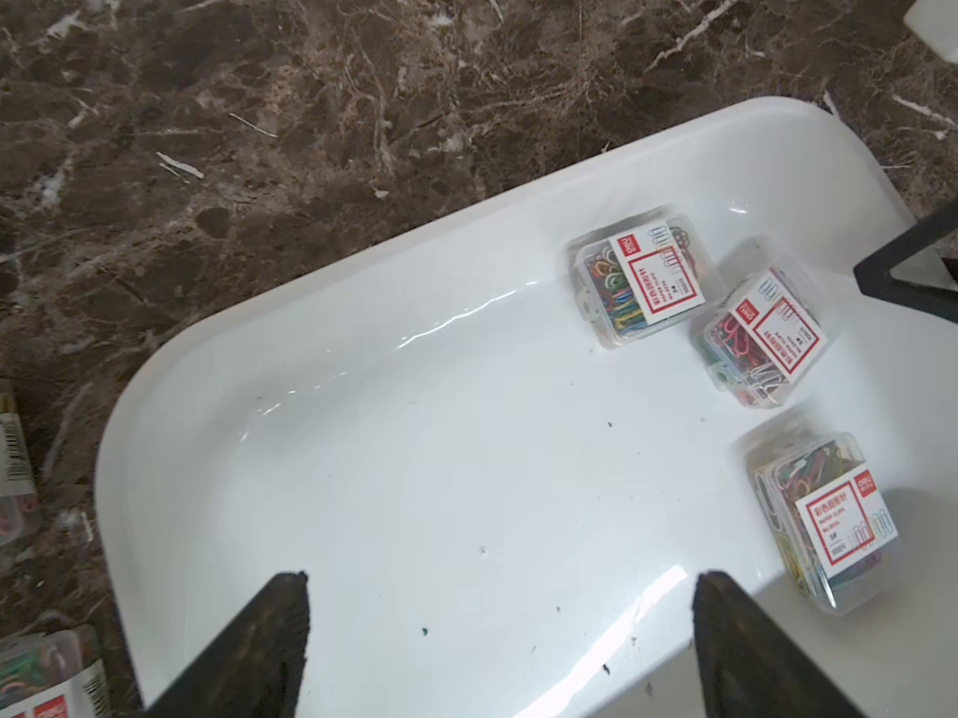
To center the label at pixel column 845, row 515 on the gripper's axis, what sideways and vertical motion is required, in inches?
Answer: Right by 6.6 inches, down by 4.1 inches.
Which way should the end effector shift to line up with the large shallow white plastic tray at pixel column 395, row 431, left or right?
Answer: Left.
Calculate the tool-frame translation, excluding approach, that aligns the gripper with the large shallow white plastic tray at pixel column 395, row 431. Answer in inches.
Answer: Left by 1.9 inches, down by 2.7 inches.
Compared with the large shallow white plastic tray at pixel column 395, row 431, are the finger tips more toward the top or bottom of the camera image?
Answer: Bottom.
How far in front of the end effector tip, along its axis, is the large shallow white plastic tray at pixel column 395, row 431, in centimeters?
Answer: Approx. 13.2 centimeters.
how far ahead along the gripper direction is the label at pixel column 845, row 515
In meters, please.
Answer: Approx. 0.115 meters.
